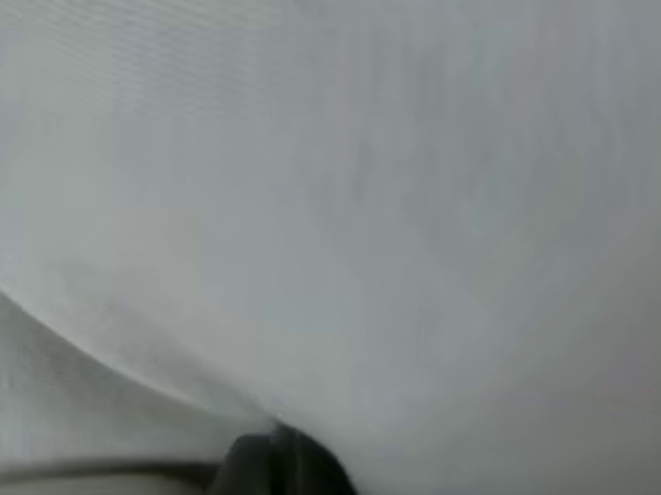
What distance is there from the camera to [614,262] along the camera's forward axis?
0.08 metres

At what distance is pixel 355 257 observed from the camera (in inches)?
3.71

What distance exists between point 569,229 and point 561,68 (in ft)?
0.05

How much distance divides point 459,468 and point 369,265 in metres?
0.02

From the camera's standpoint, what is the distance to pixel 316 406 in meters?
0.10

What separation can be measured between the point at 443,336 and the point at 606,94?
2.8cm

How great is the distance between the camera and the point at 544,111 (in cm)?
8.0

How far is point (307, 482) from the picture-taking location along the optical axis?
0.08 metres

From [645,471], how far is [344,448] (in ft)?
0.11

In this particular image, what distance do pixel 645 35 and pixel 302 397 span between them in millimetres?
53

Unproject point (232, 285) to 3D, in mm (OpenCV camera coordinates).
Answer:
(-11, 4, 104)

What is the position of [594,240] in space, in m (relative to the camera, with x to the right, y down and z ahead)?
(0.022, -0.001, 0.079)

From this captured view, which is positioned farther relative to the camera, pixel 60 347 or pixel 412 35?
pixel 60 347

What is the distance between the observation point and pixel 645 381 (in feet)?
0.26

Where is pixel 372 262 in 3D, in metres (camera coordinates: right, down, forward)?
(0.004, 0.001, 0.093)

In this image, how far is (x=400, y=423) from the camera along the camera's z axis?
0.10 metres

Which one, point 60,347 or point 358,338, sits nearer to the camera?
point 358,338

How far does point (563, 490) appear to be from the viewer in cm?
8.6

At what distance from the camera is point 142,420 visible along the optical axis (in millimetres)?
116
